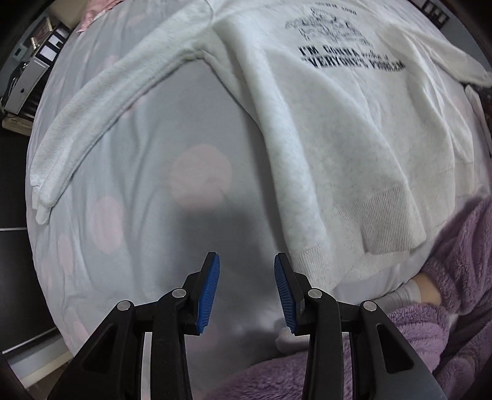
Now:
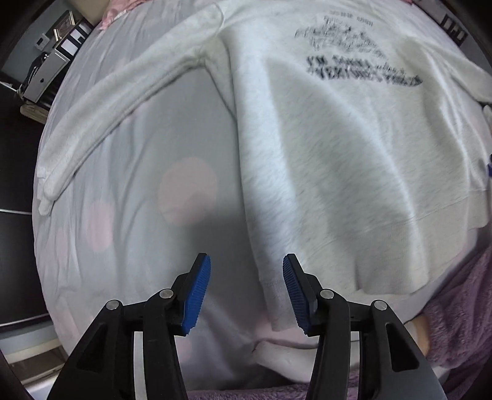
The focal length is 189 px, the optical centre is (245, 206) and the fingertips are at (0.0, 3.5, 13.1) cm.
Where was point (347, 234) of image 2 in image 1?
[352, 203]
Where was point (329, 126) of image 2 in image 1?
[330, 109]
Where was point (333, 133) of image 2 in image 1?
[335, 116]
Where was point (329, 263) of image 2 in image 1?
[339, 231]
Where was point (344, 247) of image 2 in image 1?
[350, 215]
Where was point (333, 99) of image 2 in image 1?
[332, 86]
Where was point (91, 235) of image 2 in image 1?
[98, 236]
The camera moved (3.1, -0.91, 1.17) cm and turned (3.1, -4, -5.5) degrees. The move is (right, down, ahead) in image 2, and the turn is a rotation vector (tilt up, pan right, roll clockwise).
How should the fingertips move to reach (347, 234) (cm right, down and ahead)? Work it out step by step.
Same point in image 1: (352, 203)
Lens distortion: too large to triangulate
Depth ≈ 15.1 cm
Right of the camera ≈ 9.2 cm
Down from the camera ≈ 2.5 cm
From the fingertips = (right, down, depth) - fingertips = (9.2, 2.5, 15.1) - (0.0, 3.5, 13.1) = (9.2, -1.0, 2.0) cm
Between the fingers? no
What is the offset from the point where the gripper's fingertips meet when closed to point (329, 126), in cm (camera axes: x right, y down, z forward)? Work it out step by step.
Same point in image 1: (330, 109)
Lens distortion: too large to triangulate
Depth ≈ 15.5 cm
Right of the camera ≈ 7.9 cm
Down from the camera ≈ -7.7 cm
From the fingertips = (right, down, depth) - fingertips = (7.9, -7.7, 15.5) - (0.0, 3.5, 13.1) = (7.9, -11.2, 2.4) cm
Between the fingers? no
